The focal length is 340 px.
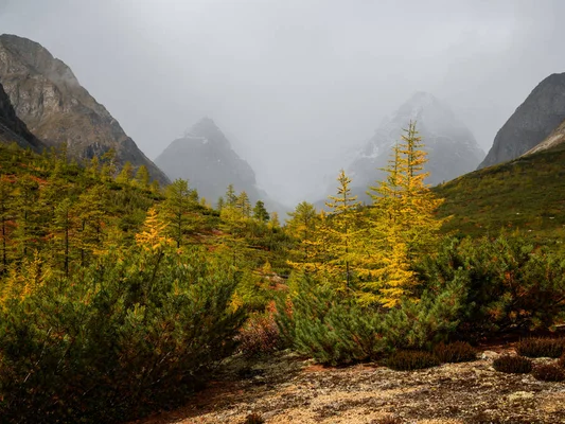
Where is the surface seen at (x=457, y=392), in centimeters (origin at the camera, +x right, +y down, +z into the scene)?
(259, 267, 494)

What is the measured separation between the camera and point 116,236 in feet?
52.7

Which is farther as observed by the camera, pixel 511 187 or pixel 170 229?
pixel 511 187

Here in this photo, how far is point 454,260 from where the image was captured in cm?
818

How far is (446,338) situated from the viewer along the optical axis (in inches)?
280

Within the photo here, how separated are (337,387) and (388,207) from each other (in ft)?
24.5

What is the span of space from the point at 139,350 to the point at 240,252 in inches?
556

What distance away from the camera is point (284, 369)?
7.98 metres

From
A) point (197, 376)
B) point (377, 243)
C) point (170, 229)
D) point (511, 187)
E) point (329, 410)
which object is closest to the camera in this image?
point (329, 410)

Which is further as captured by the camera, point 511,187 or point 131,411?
point 511,187

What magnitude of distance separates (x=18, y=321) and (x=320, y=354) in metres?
5.54

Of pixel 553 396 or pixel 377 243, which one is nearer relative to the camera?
pixel 553 396

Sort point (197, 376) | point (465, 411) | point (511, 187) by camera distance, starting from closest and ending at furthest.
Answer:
point (465, 411) → point (197, 376) → point (511, 187)

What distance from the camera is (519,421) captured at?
369 cm

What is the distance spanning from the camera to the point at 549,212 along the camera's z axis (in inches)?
1410

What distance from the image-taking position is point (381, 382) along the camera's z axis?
19.6 ft

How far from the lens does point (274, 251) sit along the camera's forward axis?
112 ft

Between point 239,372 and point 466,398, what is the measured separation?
5187 millimetres

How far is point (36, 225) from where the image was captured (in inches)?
688

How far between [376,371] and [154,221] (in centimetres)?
1241

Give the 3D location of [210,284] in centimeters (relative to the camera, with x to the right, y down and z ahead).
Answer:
(-138, 140, 653)

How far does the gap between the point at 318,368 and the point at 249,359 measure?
250cm

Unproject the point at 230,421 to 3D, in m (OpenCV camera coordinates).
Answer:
(-0.77, 3.13, 5.07)
